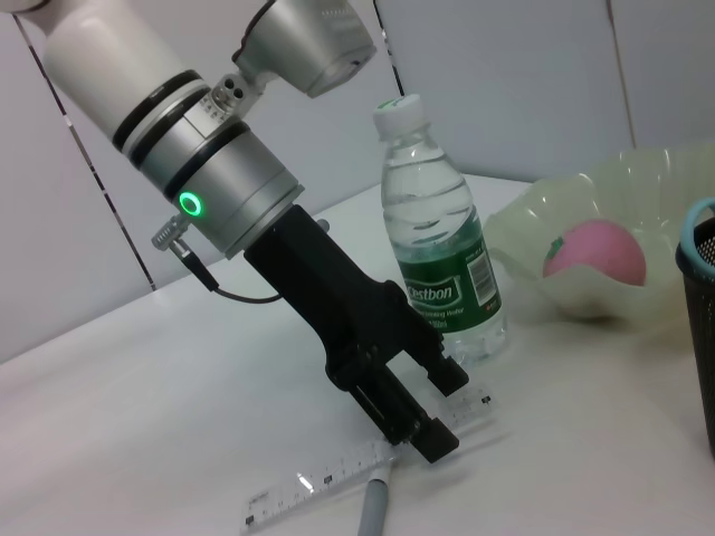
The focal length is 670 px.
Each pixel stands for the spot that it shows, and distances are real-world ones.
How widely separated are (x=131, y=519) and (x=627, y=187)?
17.36 inches

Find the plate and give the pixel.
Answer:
[581, 213]

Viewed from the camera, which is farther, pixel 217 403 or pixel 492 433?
pixel 217 403

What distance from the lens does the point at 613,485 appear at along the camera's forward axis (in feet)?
1.071

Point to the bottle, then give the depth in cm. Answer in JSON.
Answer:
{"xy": [436, 235], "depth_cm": 41.9}

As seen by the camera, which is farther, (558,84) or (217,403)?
(558,84)

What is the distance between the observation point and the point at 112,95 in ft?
1.011

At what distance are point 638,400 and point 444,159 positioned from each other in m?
0.181

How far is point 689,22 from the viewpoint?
493mm

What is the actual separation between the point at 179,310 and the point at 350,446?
1.220 feet

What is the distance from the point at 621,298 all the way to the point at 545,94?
0.330m

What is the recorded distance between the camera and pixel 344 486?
1.248ft

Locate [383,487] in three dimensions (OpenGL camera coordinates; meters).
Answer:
(0.010, -0.117, -0.363)

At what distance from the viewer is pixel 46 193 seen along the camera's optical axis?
0.754 m

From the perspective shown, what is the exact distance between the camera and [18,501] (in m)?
0.486

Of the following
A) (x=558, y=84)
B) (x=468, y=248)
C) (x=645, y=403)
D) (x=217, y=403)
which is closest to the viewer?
(x=645, y=403)

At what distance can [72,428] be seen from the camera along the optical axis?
1.850 ft

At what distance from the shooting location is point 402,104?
0.403 m

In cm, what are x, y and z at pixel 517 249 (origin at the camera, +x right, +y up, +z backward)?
(11.8, 1.5, -52.3)
